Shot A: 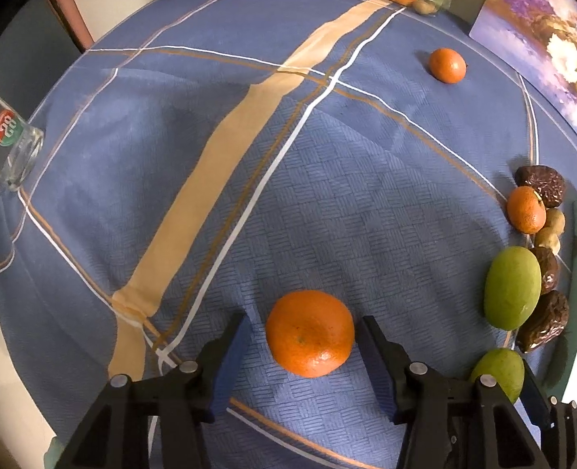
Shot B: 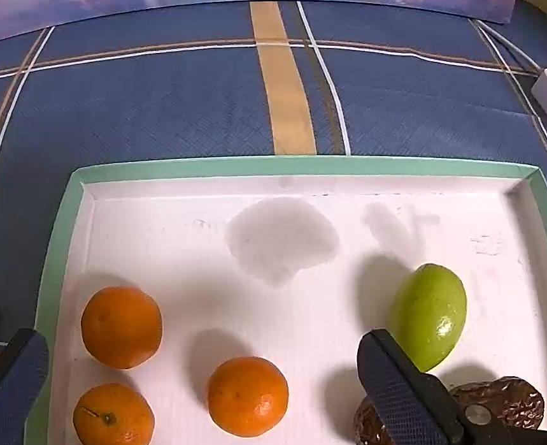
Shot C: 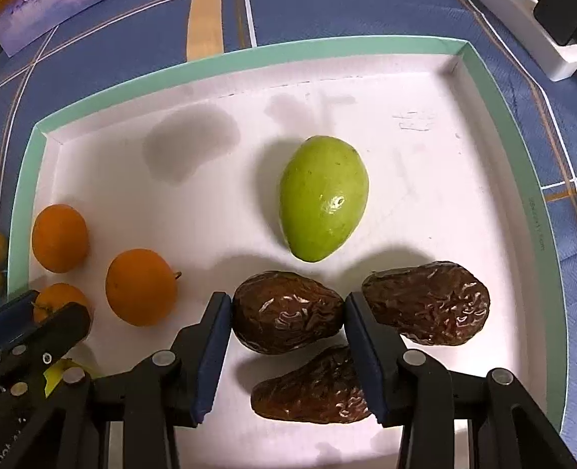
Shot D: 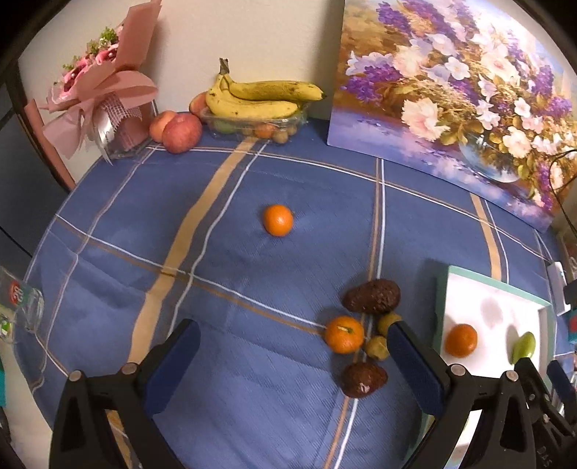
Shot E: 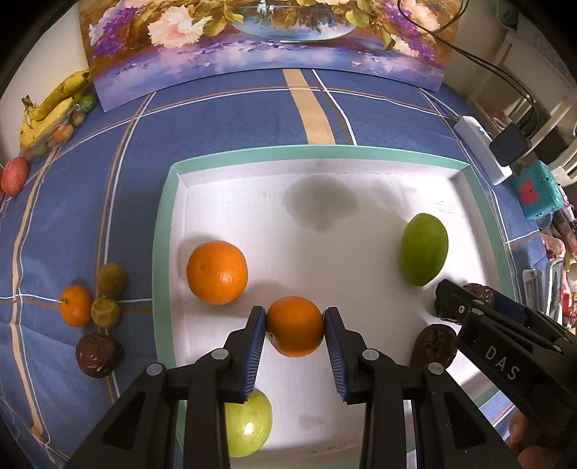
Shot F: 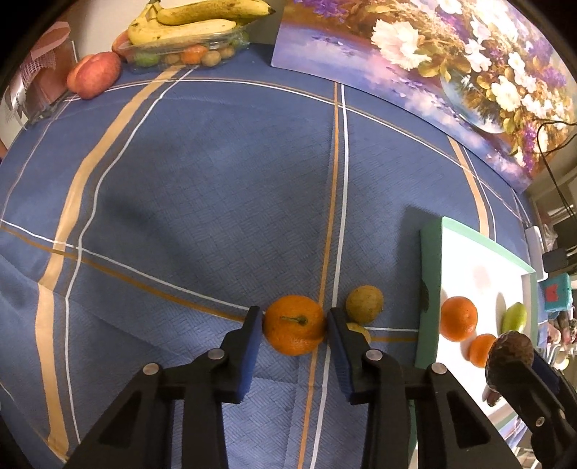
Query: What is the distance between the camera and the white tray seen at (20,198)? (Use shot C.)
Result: around 0.139 m
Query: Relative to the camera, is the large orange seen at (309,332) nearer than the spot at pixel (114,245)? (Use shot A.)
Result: yes
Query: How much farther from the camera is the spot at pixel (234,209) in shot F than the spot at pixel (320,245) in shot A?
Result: 0.022 m
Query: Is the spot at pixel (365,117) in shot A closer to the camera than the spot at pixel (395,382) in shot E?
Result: no
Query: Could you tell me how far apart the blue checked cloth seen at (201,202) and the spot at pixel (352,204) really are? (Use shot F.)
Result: around 0.113 m
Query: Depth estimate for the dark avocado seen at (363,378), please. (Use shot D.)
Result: around 0.153 m
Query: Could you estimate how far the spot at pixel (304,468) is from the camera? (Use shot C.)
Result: around 0.121 m
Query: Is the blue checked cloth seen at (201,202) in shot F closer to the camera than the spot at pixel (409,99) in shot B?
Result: yes
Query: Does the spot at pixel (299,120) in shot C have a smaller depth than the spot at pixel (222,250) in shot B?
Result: yes
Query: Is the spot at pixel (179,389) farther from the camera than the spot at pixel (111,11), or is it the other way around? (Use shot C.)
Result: the spot at pixel (111,11)
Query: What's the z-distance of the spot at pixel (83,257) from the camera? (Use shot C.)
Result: around 0.144 m
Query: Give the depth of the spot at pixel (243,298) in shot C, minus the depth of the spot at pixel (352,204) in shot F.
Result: -0.053 m
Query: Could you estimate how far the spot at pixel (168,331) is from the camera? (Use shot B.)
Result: around 0.182 m
